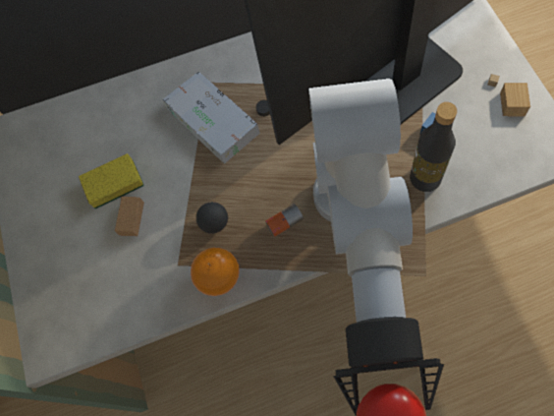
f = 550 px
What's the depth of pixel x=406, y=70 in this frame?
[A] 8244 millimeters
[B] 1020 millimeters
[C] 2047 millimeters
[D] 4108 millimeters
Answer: B
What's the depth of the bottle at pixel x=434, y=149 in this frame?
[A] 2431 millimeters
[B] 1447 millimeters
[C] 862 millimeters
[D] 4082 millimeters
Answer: C
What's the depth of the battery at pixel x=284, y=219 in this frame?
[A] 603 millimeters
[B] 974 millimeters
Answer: B
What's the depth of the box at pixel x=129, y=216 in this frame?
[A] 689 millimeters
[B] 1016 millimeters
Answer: B
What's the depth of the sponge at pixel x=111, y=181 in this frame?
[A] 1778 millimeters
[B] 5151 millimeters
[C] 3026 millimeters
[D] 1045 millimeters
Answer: D
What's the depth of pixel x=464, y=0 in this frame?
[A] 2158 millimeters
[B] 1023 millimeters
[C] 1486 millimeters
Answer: B
